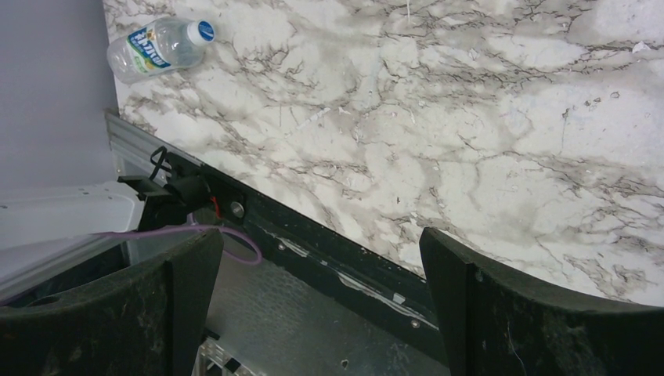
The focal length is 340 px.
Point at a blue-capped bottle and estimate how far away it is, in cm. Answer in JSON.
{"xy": [162, 47], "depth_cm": 44.6}
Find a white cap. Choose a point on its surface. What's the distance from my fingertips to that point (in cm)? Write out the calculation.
Where the fingertips would meet: at (318, 232), depth ≈ 14.9 cm
White cap: at (199, 29), depth ≈ 43.2 cm
Forward = object depth − fingertip depth = 43.2 − 14.9 = 28.3 cm
Right of the fingertips ≈ -16.7 cm
Down from the fingertips ≈ -22.5 cm
Distance = √(forward² + right² + down²) = √(28.3² + (-16.7)² + (-22.5)²) = 39.8 cm
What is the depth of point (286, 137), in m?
0.48
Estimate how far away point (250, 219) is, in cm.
58.6
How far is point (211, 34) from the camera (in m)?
0.45
